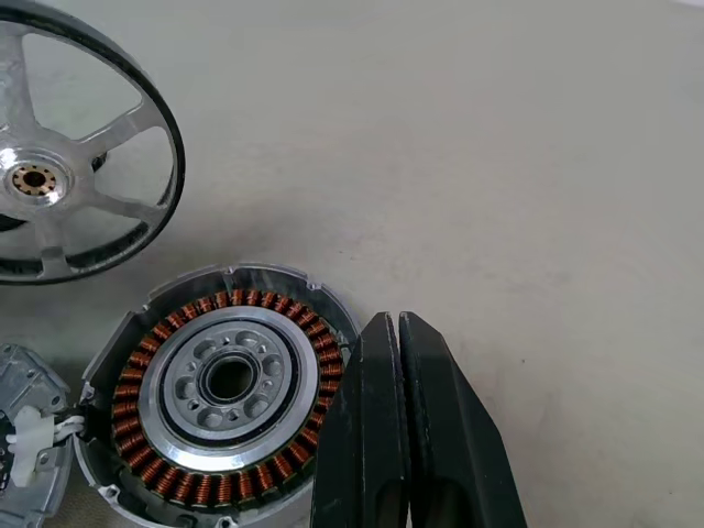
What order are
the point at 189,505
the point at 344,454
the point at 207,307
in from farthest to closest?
1. the point at 207,307
2. the point at 189,505
3. the point at 344,454

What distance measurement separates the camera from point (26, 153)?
0.13m

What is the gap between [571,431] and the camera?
0.15 m

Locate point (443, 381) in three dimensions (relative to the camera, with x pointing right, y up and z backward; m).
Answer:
(0.016, -0.020, -0.073)

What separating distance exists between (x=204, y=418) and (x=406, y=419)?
0.292 ft

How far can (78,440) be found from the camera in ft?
0.41

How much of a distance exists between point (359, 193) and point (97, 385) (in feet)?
0.50

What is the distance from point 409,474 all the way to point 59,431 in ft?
0.37

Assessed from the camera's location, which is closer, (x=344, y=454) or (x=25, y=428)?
(x=344, y=454)

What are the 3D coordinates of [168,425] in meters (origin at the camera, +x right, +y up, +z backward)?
(-0.054, -0.049, -0.131)

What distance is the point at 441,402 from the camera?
69 millimetres

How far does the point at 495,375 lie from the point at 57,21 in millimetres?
175

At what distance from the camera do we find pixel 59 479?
0.12 m

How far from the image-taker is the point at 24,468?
123 millimetres

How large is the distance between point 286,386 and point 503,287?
0.350 ft

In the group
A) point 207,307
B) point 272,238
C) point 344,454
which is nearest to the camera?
point 344,454

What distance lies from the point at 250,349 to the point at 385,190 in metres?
0.13

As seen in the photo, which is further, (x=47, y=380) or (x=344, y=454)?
(x=47, y=380)

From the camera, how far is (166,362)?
0.14 metres

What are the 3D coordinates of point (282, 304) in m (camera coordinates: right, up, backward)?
(-0.023, -0.015, -0.158)

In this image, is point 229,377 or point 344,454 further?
point 229,377

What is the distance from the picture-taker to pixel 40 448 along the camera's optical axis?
12.4 cm

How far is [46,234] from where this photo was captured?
155mm
